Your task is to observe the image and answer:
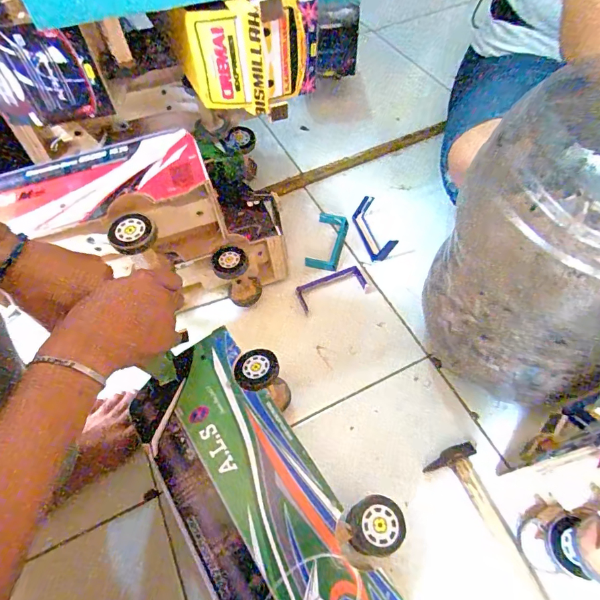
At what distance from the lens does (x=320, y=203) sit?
73.5cm

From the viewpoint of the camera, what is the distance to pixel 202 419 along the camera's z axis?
1.411ft

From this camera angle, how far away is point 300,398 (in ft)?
1.800

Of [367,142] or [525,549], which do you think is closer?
[525,549]

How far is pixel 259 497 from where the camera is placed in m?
0.387

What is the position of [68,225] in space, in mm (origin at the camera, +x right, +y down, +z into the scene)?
(-264, -85, 458)

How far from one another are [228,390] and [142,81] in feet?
1.437

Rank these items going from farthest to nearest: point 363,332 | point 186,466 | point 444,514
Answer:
point 363,332
point 444,514
point 186,466

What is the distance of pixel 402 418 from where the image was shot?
20.70 inches

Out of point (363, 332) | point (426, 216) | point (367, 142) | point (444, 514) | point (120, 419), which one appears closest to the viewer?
point (444, 514)

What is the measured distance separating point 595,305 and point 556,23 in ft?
1.653

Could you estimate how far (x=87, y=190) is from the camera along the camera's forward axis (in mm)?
478

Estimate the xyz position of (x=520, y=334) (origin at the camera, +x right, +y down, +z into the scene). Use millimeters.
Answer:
(213, 34, 389)

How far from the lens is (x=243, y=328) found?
604 mm

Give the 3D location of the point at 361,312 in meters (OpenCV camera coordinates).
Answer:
(0.094, 0.020, 0.612)

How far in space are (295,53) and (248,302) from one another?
13.21 inches

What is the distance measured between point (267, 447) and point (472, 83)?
741mm

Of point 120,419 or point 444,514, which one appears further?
point 120,419

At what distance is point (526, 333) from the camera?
381mm

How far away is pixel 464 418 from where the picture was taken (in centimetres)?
51.6

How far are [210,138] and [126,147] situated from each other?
0.518 ft

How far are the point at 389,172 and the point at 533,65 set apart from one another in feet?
0.896

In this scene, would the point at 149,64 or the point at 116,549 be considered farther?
the point at 149,64
